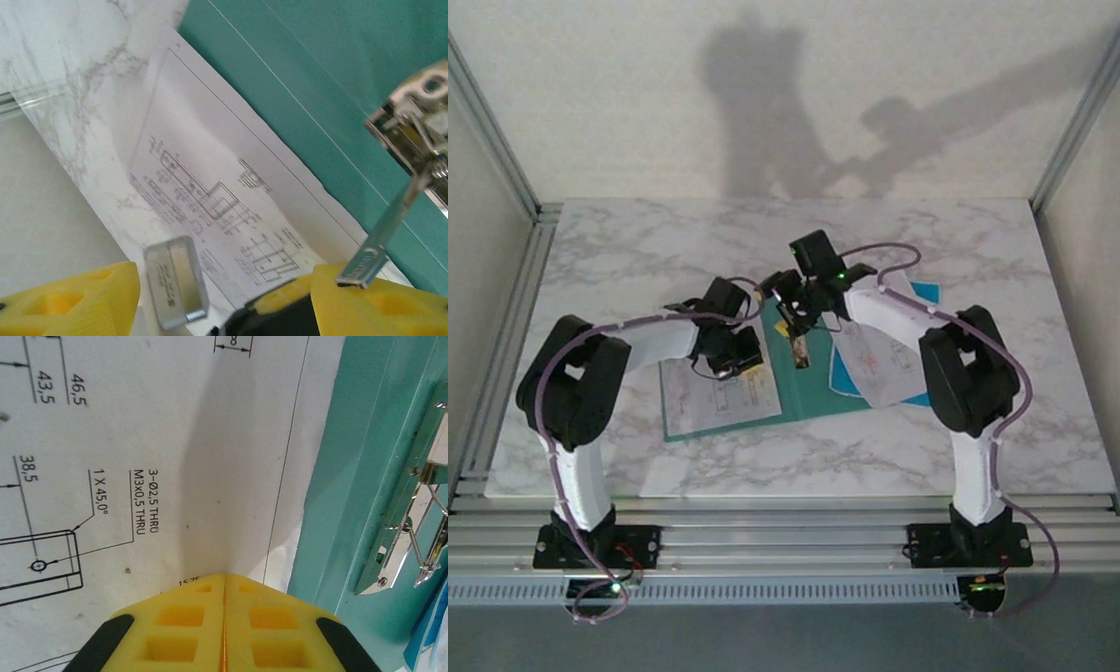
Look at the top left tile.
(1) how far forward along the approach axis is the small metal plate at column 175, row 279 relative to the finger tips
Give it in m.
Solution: 0.034 meters
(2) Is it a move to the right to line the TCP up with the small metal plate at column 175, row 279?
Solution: no
